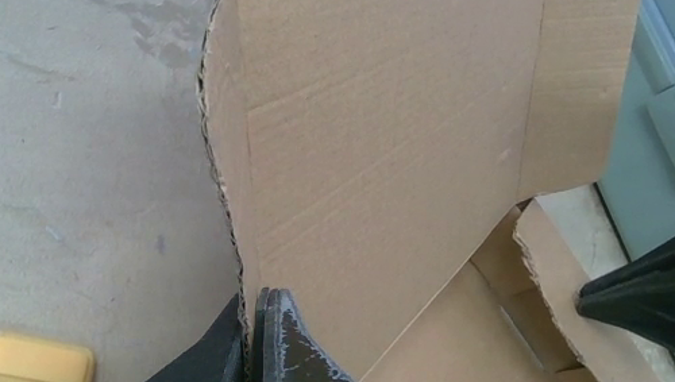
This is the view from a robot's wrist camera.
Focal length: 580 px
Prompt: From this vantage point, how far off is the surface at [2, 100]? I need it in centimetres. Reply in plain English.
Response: From the lens, the surface at [2, 100] is about 27.5 centimetres away.

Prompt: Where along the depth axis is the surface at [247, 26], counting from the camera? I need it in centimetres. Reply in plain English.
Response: The surface at [247, 26] lies at roughly 13.9 centimetres from the camera.

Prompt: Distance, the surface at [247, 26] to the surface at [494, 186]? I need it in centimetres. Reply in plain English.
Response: A string stretched from the surface at [247, 26] to the surface at [494, 186] would measure 23.4 centimetres.

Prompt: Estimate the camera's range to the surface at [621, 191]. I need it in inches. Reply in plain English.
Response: Relative to the camera, the surface at [621, 191] sits at a depth of 22.4 inches.

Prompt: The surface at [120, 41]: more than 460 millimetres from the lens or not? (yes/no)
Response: no

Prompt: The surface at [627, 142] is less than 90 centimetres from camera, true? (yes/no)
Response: yes

